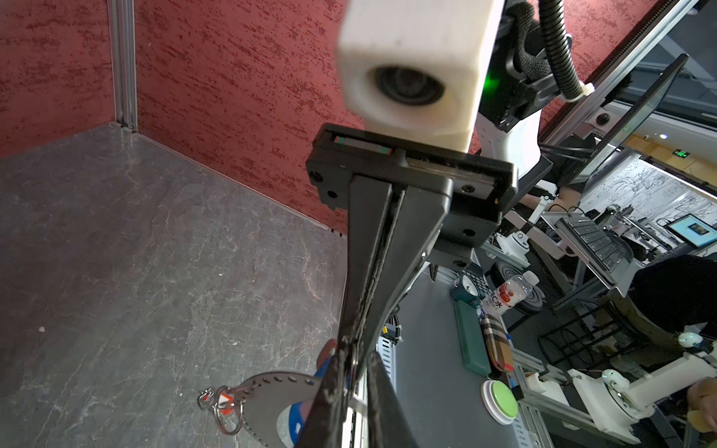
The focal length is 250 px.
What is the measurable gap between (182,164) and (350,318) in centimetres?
75.4

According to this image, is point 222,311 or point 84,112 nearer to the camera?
point 222,311

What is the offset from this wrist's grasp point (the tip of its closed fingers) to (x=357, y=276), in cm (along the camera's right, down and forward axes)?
(0.2, -2.9, 1.5)

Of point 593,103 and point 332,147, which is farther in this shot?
point 593,103

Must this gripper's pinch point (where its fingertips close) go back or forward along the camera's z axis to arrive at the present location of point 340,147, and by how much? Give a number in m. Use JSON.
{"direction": "forward", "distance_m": 0.032}

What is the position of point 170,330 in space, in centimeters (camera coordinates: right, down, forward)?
(-30.5, 16.5, 41.4)

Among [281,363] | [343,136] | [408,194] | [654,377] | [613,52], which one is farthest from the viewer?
[654,377]

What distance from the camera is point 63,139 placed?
55.6 centimetres

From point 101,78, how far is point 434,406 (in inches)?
41.10

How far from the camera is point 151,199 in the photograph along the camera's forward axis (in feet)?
1.837

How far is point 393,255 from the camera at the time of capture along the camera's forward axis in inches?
4.23

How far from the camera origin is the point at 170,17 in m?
0.580

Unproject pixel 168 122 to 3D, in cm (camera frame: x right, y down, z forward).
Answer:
(-53.1, -26.7, 71.7)

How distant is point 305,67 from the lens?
0.608 m

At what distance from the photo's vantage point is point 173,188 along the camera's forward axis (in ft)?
1.988

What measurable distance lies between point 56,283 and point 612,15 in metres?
1.095

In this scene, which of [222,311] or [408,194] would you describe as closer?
[408,194]

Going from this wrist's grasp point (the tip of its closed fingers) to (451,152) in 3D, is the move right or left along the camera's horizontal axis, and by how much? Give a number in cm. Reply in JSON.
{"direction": "right", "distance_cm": 4.7}

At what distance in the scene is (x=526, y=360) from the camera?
0.767 metres

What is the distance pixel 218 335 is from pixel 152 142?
54.9cm

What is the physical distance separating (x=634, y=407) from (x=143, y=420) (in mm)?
1147

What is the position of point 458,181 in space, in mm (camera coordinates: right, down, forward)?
(49, -18, 120)

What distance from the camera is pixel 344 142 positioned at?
13.1 centimetres

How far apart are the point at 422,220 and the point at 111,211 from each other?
2.116ft

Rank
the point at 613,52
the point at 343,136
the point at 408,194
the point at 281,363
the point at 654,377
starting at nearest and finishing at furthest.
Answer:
the point at 408,194 → the point at 343,136 → the point at 281,363 → the point at 613,52 → the point at 654,377

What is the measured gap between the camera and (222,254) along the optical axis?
551 mm

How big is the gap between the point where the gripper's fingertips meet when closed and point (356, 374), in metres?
0.012
